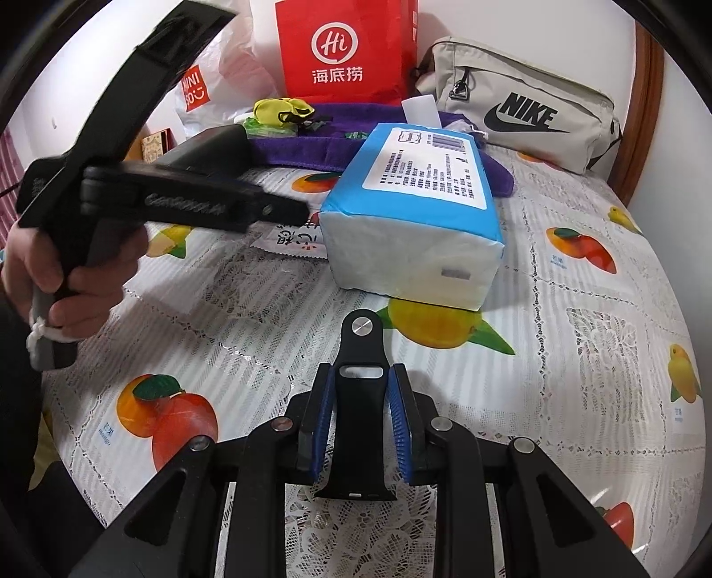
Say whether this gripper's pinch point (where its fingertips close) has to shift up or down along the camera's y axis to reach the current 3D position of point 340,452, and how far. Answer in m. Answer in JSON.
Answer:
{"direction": "down", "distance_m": 0.026}

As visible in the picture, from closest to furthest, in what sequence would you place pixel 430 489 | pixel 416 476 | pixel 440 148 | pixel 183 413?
pixel 416 476 < pixel 430 489 < pixel 183 413 < pixel 440 148

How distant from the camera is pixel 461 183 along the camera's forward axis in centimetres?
13.5

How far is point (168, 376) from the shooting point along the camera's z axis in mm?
127

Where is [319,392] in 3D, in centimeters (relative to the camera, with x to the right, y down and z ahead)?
(-1.5, 3.2, 9.2)

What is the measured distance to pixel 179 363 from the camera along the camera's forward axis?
132 mm

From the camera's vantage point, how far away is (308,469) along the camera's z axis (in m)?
0.062

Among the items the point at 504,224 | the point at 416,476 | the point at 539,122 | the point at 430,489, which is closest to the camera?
the point at 416,476

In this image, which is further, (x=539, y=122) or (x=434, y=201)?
(x=539, y=122)

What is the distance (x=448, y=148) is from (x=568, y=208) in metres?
0.189

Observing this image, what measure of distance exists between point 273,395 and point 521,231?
8.79 inches

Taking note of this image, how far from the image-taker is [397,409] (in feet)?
0.300

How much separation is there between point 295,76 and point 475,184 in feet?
1.523

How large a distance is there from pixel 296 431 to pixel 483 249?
0.344ft

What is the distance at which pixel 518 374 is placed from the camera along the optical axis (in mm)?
124

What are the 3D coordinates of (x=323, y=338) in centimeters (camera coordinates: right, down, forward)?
(-2.0, 1.9, 14.3)

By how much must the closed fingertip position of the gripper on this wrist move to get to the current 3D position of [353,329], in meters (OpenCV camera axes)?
(-0.005, -0.023, 0.009)

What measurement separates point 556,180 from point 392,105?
0.284 metres

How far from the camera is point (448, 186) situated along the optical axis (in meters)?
0.133

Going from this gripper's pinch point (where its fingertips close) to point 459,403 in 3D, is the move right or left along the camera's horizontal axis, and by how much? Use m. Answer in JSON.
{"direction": "right", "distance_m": 0.045}

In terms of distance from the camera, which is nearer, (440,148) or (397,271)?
(397,271)

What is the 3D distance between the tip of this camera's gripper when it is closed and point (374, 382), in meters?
0.011

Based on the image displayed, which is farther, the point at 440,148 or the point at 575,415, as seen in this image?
the point at 440,148

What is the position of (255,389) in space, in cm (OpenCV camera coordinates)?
(-5.3, 4.3, 12.5)

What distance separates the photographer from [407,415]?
0.081 metres

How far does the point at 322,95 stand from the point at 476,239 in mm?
460

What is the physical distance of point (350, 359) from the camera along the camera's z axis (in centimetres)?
12.6
